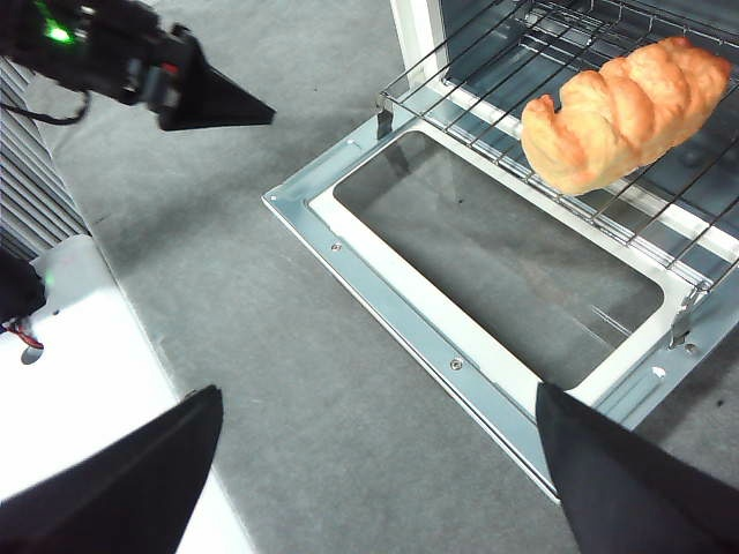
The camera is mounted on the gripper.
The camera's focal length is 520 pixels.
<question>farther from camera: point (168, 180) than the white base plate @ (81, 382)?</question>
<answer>yes</answer>
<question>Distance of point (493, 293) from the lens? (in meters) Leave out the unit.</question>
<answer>0.360</answer>
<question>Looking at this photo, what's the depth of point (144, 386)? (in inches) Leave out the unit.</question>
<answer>14.9</answer>
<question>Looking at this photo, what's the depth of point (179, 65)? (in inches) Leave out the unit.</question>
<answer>12.9</answer>
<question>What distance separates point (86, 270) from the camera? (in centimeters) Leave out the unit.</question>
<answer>45.6</answer>
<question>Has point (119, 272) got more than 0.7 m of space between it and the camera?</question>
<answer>no</answer>
